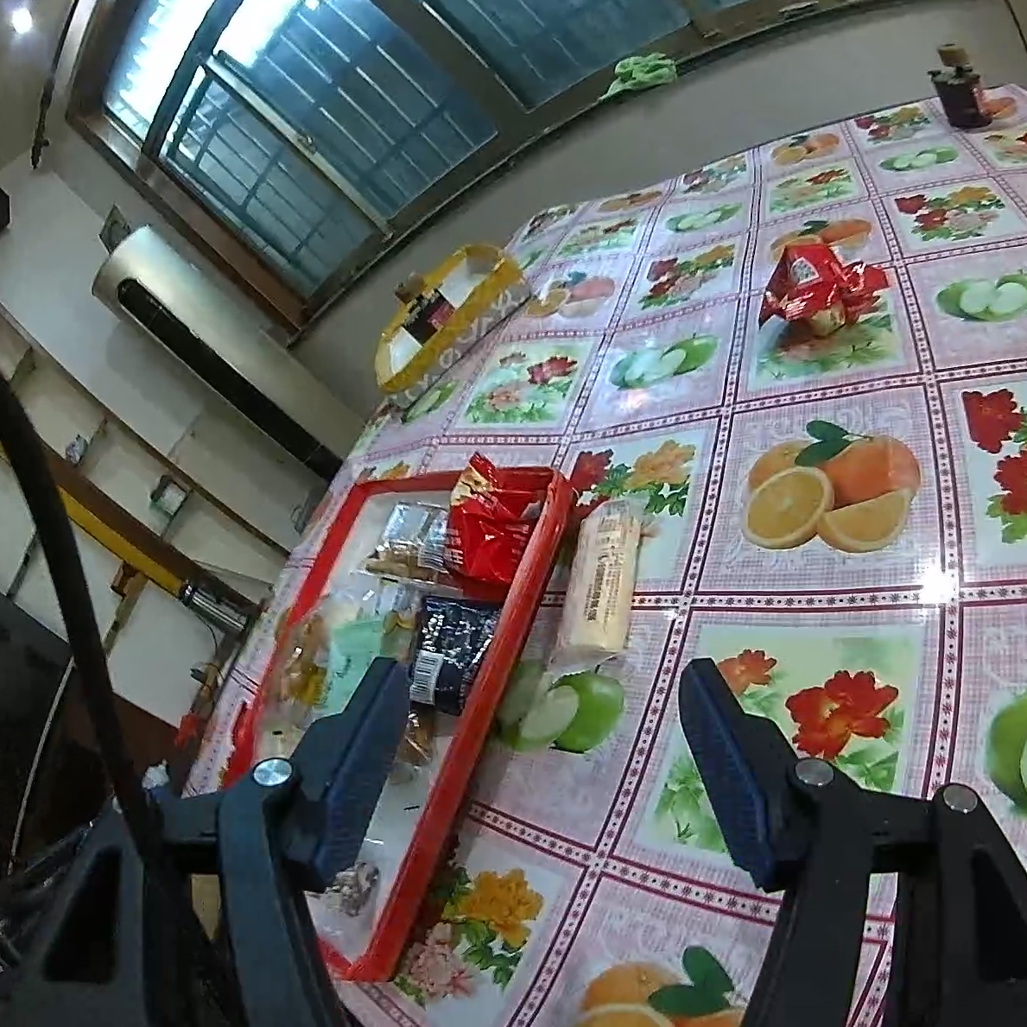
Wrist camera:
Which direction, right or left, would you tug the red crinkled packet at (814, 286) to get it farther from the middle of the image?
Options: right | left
right
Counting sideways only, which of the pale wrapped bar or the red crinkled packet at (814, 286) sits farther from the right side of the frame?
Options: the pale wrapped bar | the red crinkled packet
the pale wrapped bar
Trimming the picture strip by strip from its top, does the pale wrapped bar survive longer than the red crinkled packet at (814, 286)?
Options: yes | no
yes
